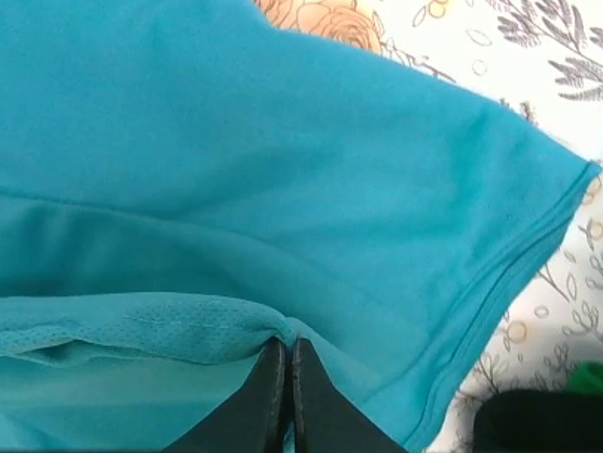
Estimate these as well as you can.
- the spot at (434, 407) vs the spot at (104, 422) depth delta: 0.043 metres.
- line length the spot at (104, 422) to the spot at (319, 118): 0.132 metres.
- the spot at (273, 75) range from camera: 0.214 metres.
- estimated 3D distance, the spot at (273, 75) to the spot at (148, 88): 0.045 metres.
- range to the spot at (127, 91): 0.213 metres.
- depth reading for the spot at (319, 118): 0.219 metres.
- camera-to-spot at (292, 298) distance: 0.227 metres.
- the spot at (148, 88) distance from viewpoint: 0.213 metres.
